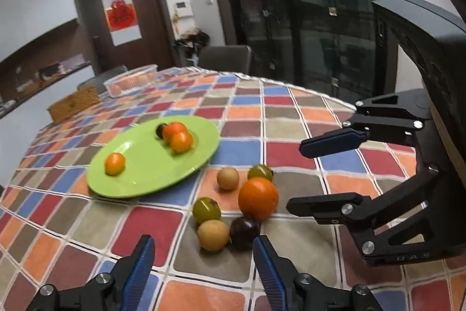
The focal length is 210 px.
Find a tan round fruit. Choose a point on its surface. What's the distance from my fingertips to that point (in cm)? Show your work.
Where the fingertips would meet: at (203, 240), depth ≈ 13.1 cm
Tan round fruit: at (214, 234), depth ≈ 17.0 cm
Forward = object depth - fingertip depth = 17.0 - 13.1 = 3.9 cm
Right of the fingertips ≈ 0.9 cm
Down from the fingertips ≈ 0.5 cm
Total distance = √(forward² + right² + down²) = √(3.9² + 0.9² + 0.5²) = 4.0 cm
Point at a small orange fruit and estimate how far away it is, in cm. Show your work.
Position in the image: (259, 193)
Opposite edges: (251, 217), (265, 178)
Size in pixels = √((265 - 251)² + (217 - 178)²) = 41 px
Actual size ≈ 3.8 cm
Depth = focal length × actual size / size in pixels = 210 × 3.8 / 41 = 19.5 cm
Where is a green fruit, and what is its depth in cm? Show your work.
Position in the image: (206, 209)
Opposite edges: (192, 212), (219, 206)
Size in pixels = √((219 - 192)² + (212 - 206)²) = 28 px
Actual size ≈ 2.5 cm
Depth = focal length × actual size / size in pixels = 210 × 2.5 / 28 = 18.8 cm
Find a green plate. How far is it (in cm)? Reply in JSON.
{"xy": [153, 168], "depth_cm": 29.1}
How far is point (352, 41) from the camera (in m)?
0.755
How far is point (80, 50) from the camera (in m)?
1.450
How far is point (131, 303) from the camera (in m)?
0.073
